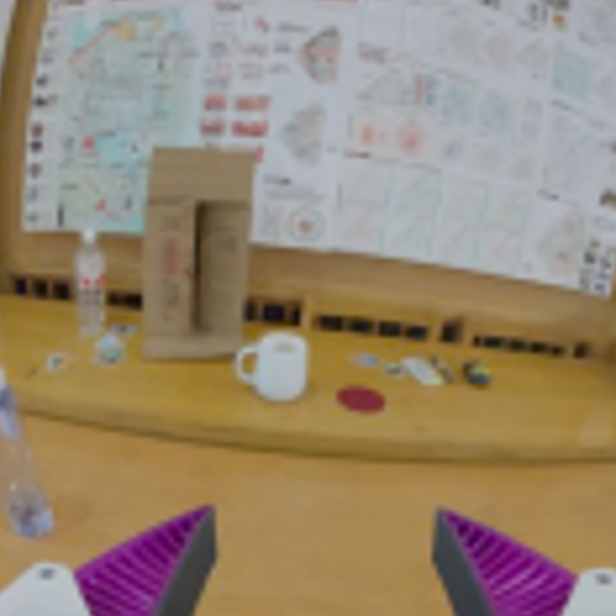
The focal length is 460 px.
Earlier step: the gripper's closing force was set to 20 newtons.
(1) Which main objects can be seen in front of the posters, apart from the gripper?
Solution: Cardboard box, white mug, clear bottles, dark red disc, small scattered items
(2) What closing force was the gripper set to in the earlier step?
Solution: The closing force was set to 20 newtons.
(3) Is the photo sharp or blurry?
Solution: The photo is blurry, with soft edges and unreadable fine print.
(4) At what distance from the camera does the point at 192,118 appear? Answer in a sentence.
Solution: Its depth is about 101.6cm.
(5) Tell me if the cardboard box @ 202,244 is beyond 200cm from the camera.
Solution: no
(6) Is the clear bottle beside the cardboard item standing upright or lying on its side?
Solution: It is standing upright.
